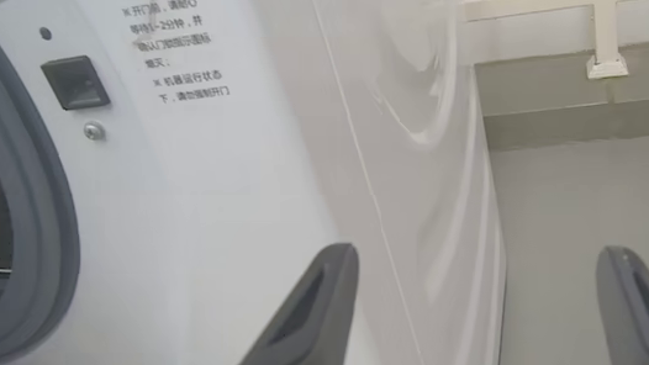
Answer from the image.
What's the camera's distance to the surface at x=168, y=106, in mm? 248 millimetres.
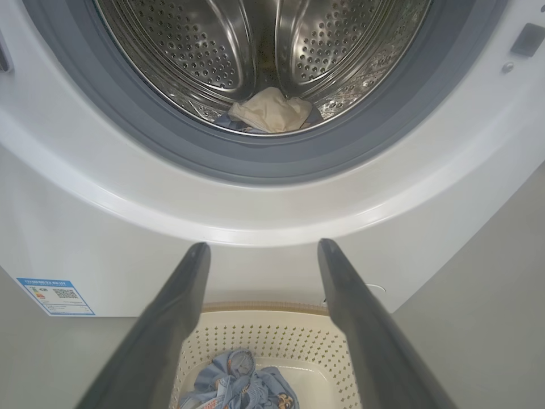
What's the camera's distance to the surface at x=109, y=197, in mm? 268 millimetres.
